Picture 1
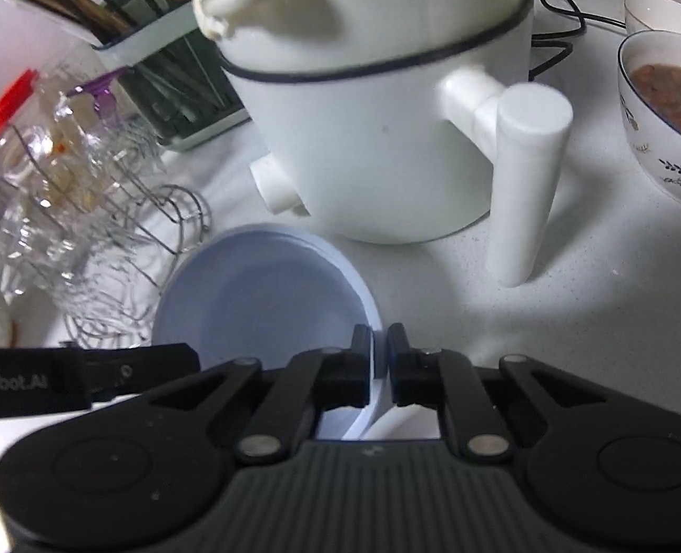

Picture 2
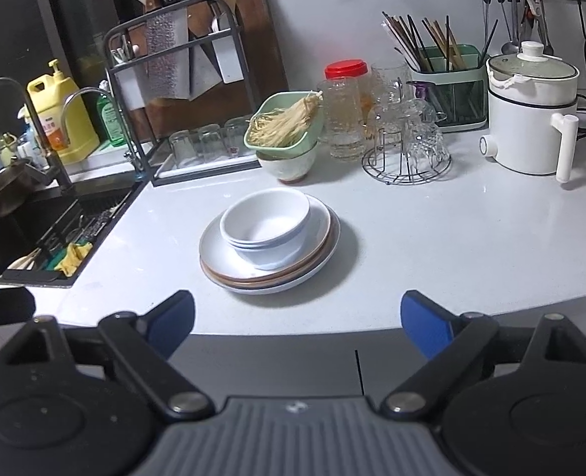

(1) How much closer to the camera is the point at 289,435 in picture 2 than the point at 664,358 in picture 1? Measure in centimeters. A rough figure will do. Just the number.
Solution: 11
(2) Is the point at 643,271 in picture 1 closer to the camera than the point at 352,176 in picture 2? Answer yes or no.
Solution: yes
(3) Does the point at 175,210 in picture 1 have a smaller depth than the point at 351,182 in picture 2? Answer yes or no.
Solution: yes
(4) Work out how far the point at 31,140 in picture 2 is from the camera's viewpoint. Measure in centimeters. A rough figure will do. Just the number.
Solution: 103
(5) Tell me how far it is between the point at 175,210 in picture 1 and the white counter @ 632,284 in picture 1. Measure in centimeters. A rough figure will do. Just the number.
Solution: 35
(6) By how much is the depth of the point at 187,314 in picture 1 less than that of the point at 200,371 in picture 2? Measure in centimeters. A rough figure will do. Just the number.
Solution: 33
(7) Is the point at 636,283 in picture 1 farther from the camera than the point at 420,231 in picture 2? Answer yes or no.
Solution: no
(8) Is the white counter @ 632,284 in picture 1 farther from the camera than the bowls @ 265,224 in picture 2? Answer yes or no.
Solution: no
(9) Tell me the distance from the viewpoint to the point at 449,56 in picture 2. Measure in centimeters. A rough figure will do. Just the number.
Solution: 62
